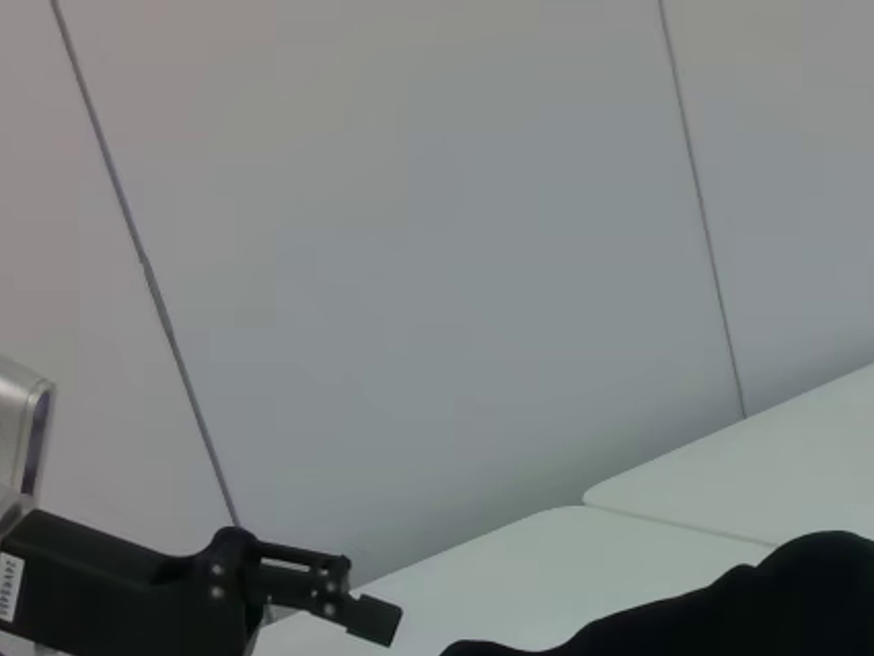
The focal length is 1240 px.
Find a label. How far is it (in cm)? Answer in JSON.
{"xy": [11, 566], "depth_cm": 48.4}
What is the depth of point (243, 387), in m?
0.815
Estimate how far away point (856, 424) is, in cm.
85.9
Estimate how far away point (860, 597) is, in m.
0.580
